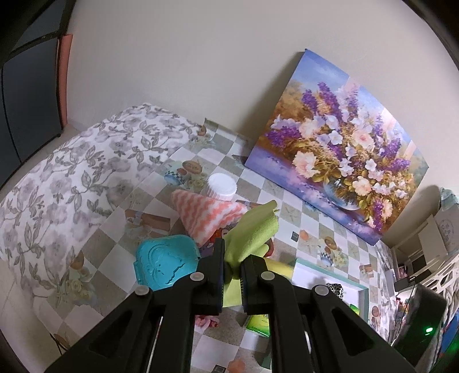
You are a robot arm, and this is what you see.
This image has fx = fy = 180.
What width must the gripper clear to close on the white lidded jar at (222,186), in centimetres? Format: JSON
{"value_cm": 4.9}
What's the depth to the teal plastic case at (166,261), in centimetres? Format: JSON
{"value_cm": 19.4}
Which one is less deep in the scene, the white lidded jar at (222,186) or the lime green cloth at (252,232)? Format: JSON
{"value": "lime green cloth"}
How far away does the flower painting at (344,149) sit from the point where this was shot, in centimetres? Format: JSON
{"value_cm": 40.9}
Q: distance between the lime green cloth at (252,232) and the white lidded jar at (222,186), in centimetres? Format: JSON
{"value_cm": 18.2}
